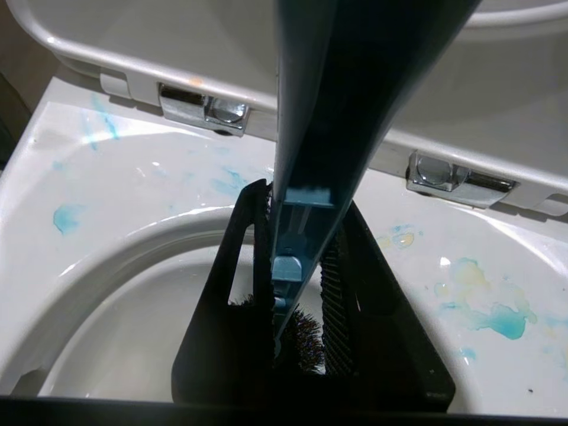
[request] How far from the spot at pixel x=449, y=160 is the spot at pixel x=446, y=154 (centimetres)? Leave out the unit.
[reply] 0.5
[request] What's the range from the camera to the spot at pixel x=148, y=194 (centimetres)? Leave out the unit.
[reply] 24.5
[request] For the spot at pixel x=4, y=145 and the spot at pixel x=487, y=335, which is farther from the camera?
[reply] spot at pixel x=4, y=145
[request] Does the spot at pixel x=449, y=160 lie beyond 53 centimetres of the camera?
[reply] no
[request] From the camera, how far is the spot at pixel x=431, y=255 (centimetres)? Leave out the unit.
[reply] 25.4
